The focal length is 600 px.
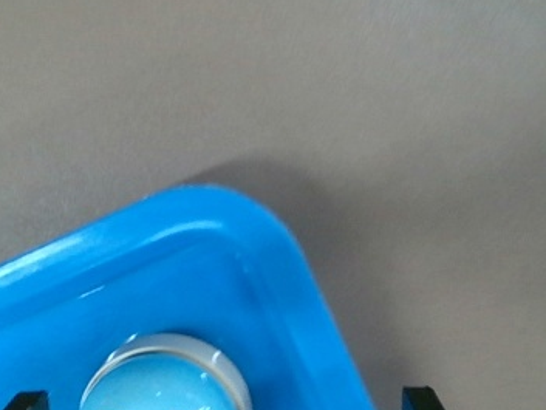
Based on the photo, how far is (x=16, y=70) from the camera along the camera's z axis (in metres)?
0.219

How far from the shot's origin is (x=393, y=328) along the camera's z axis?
0.738 feet

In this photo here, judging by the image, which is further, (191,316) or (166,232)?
(191,316)

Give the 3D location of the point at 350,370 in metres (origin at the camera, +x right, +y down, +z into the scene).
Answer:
(0.025, 0.053, 0.195)

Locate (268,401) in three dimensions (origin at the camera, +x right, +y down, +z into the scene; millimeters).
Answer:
(-2, 75, 231)

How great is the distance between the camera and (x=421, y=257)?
22.0 centimetres

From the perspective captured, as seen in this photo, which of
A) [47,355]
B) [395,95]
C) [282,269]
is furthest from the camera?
[47,355]

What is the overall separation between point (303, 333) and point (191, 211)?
54mm

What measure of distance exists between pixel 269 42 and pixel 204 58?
24 mm

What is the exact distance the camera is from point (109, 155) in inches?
8.74

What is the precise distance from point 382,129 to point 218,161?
0.198 ft

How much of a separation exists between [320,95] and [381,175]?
0.036 metres

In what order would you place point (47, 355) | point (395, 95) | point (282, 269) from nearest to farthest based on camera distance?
point (282, 269) < point (395, 95) < point (47, 355)

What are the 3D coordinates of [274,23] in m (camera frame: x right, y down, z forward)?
(0.001, -0.064, 0.211)

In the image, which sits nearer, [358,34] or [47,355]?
[358,34]

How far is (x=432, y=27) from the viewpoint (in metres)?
0.207

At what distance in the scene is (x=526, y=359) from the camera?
0.733ft

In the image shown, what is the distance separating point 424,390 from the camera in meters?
0.145

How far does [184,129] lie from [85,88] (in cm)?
4.0

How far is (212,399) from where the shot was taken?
8.14 inches

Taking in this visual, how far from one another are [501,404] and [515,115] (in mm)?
107

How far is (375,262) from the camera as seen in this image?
0.221 m

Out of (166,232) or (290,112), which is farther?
(290,112)
